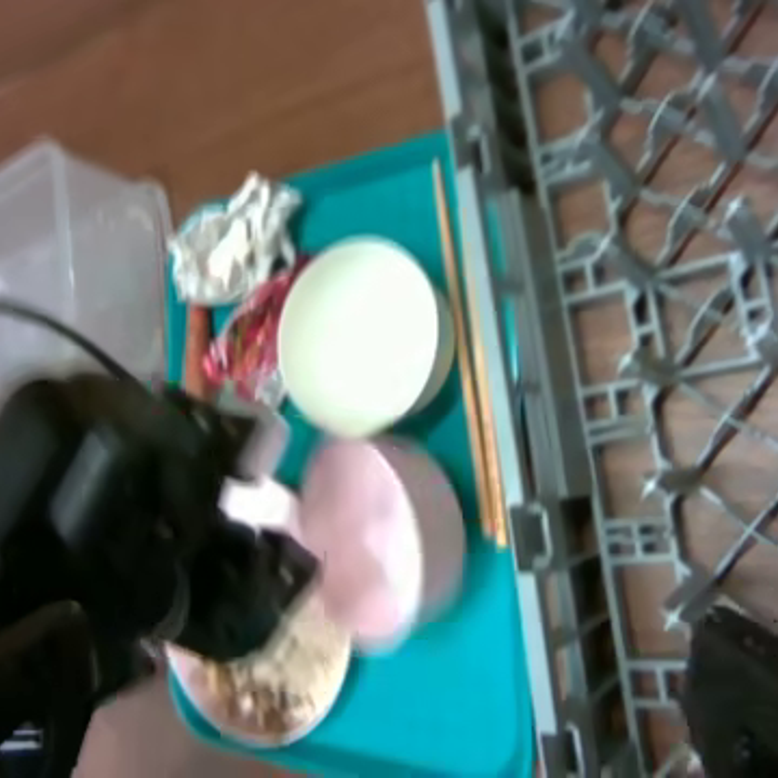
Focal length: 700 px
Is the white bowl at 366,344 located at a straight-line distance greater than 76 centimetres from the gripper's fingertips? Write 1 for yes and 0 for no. 0
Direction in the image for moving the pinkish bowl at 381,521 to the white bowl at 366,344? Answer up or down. up
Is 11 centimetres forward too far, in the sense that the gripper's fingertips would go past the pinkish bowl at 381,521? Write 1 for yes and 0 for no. 0
